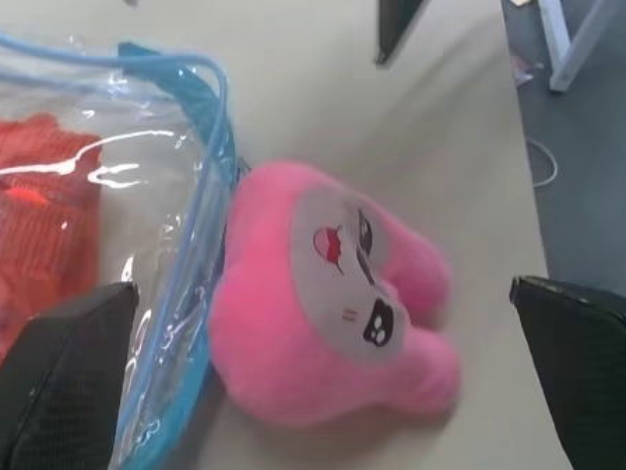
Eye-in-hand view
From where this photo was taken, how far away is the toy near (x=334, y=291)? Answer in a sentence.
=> The camera is separated from the toy near (x=334, y=291) by 153 mm.
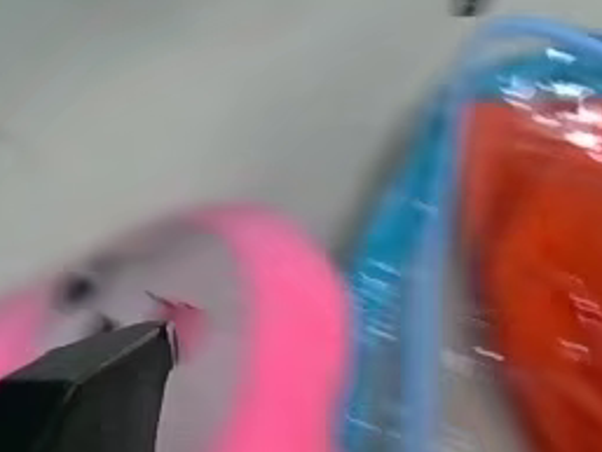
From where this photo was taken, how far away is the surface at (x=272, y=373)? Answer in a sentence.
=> The camera is separated from the surface at (x=272, y=373) by 168 mm.
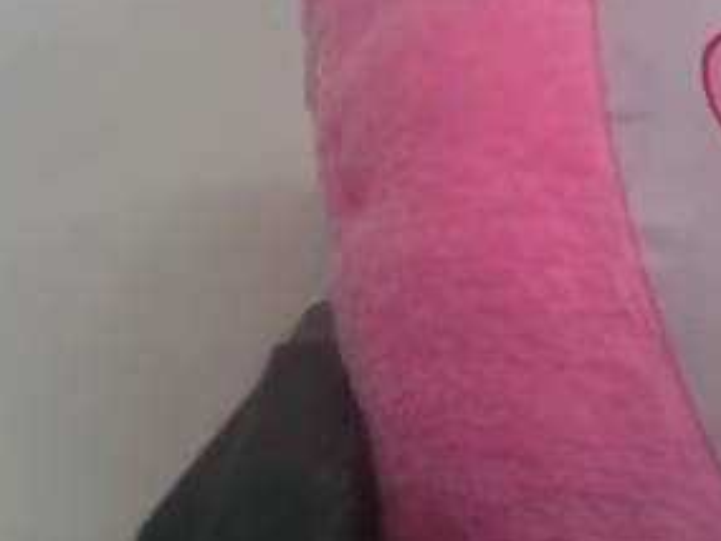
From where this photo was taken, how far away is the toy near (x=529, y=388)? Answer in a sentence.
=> The camera is separated from the toy near (x=529, y=388) by 63 mm.
